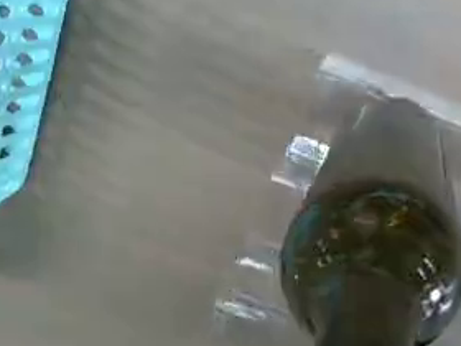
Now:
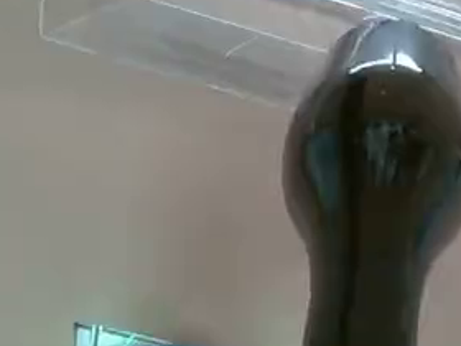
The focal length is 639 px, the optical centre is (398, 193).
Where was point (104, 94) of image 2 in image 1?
out of view
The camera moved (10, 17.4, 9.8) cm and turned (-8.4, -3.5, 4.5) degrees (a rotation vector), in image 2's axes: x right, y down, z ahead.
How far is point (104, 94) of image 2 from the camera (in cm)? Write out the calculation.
In image 1: out of view, so can't triangulate
Depth by eye ≈ 54.7 cm
